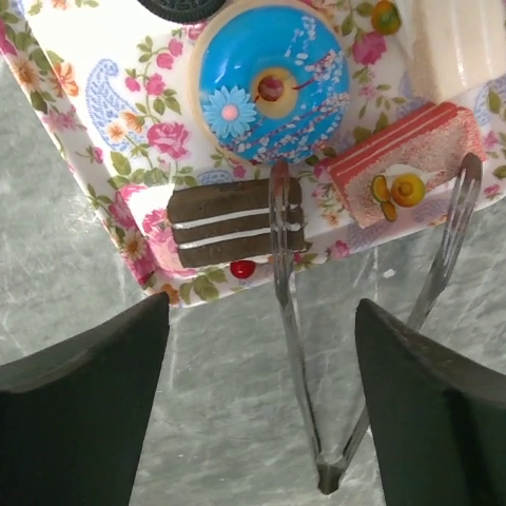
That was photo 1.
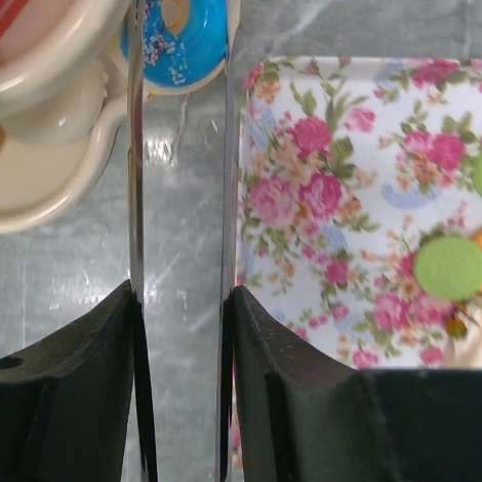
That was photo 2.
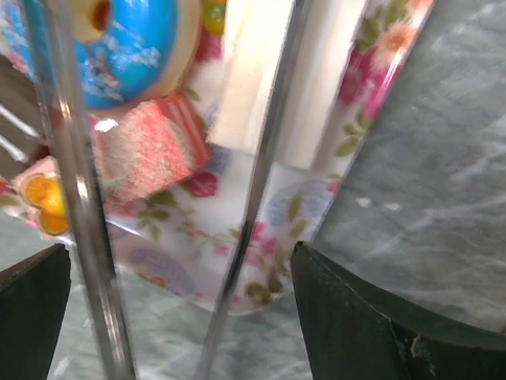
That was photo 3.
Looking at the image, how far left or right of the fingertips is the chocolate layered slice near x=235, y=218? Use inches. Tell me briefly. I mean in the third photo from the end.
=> My estimate is 0.6 inches to the left.
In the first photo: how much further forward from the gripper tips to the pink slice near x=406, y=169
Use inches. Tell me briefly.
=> I'd say 2.5 inches.
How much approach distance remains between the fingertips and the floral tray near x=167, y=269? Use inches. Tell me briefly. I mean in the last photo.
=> Looks like 0.3 inches.
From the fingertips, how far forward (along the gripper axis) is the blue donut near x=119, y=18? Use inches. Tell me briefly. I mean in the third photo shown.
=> 1.7 inches.
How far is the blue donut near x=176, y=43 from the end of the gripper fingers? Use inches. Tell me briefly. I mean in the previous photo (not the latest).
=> Distance is 4.4 inches.
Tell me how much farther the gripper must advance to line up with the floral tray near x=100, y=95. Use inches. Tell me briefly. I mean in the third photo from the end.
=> Something like 3.7 inches.
